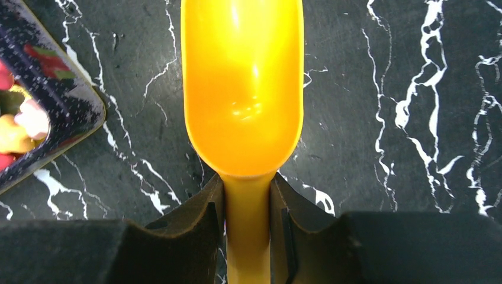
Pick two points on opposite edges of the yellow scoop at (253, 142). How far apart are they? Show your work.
Real size: about 5.2 cm
Opposite edges: (192, 142), (296, 142)
Size in pixels = 296 - 192 = 104 px
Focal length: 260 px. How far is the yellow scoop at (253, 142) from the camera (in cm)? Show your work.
Depth = focal length * real size / size in pixels = 260 * 5.2 / 104 = 13.0 cm
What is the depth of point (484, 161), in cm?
21.2
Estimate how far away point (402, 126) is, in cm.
19.6
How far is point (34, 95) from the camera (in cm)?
11.1
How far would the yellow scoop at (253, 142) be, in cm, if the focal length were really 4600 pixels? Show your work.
Depth = focal length * real size / size in pixels = 4600 * 5.2 / 104 = 230.0 cm
